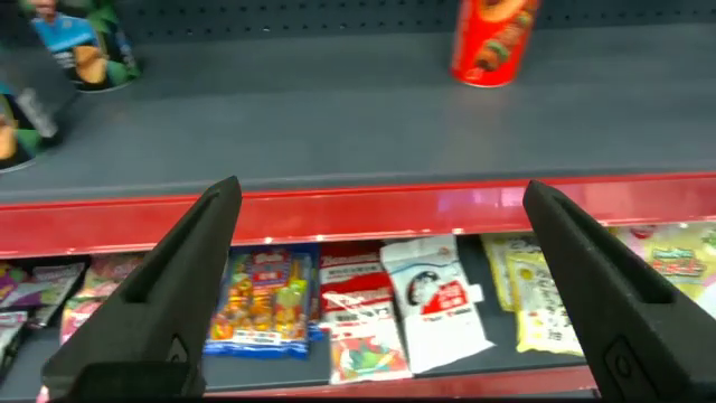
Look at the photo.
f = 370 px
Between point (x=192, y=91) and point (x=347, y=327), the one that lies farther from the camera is point (x=347, y=327).
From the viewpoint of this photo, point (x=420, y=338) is 59.4 cm away.
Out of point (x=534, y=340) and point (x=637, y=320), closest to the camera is point (x=637, y=320).
